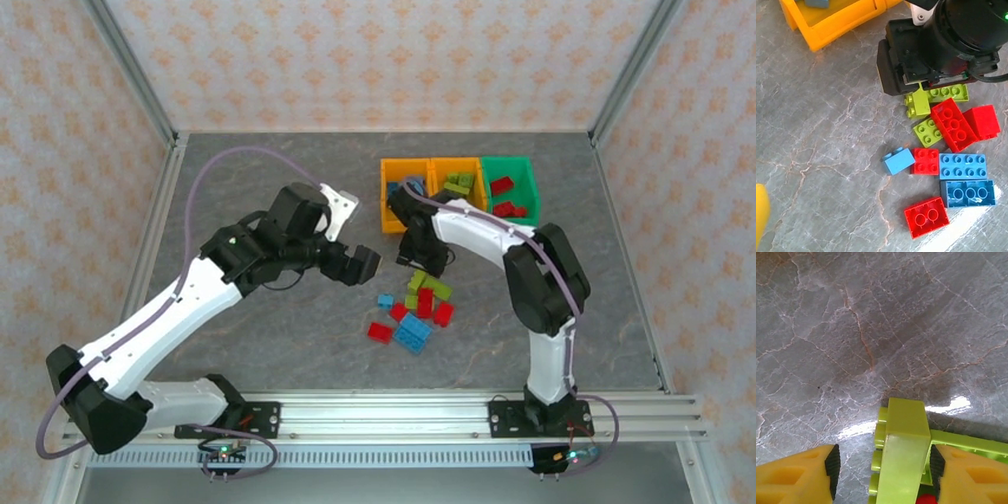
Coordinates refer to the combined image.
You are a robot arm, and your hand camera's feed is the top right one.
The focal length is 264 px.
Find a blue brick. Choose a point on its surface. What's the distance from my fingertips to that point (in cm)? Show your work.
Where the fingertips would meet: pixel (898, 196), depth ≈ 9.4 cm
Blue brick: pixel (968, 192), depth ≈ 32.8 cm
Forward = object depth − fingertip depth = 32.8 − 9.4 = 23.4 cm
Right of the fingertips ≈ 9.1 cm
Down from the fingertips ≈ 8.2 cm
Total distance = √(forward² + right² + down²) = √(23.4² + 9.1² + 8.2²) = 26.4 cm
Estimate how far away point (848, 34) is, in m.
0.375
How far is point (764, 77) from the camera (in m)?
0.334
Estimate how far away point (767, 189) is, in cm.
29.8
